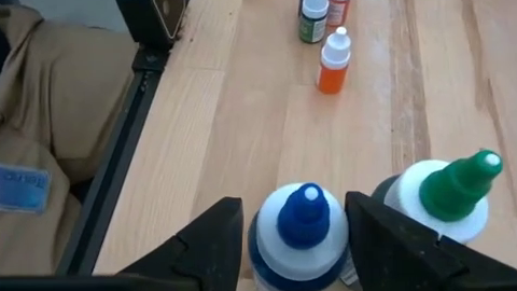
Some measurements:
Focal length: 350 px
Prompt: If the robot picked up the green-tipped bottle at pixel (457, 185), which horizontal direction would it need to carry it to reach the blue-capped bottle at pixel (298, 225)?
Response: left

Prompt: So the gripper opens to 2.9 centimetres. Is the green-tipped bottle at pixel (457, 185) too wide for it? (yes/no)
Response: no

